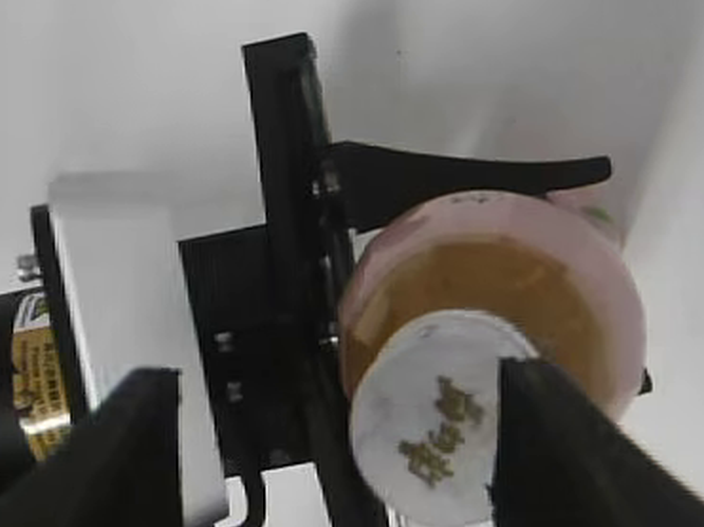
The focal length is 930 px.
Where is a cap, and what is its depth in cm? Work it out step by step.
Position in the image: (429, 421)
Edges: (405, 516), (465, 309)
Apparent size = sqrt((465 - 405)**2 + (516 - 309)**2) = 216 px
Real size ~ 3.2 cm
Distance = focal length * real size / apparent size = 930 * 3.2 / 216 = 13.8 cm
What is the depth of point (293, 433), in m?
0.223
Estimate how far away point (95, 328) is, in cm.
15.9
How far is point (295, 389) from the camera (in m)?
0.217
